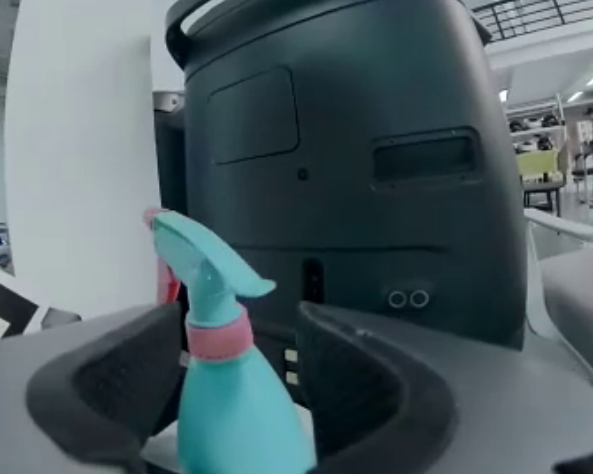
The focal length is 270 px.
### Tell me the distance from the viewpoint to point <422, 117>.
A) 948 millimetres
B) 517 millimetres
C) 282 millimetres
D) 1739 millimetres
C) 282 millimetres

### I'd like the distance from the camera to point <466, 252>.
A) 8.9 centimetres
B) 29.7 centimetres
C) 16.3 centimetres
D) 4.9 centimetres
B) 29.7 centimetres

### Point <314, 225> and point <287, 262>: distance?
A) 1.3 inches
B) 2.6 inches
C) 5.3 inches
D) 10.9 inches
B) 2.6 inches

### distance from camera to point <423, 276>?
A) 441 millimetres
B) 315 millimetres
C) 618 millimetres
B) 315 millimetres

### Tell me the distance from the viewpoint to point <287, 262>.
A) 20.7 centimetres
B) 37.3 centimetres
B) 37.3 centimetres

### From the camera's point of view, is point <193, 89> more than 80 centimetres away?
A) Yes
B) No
B) No

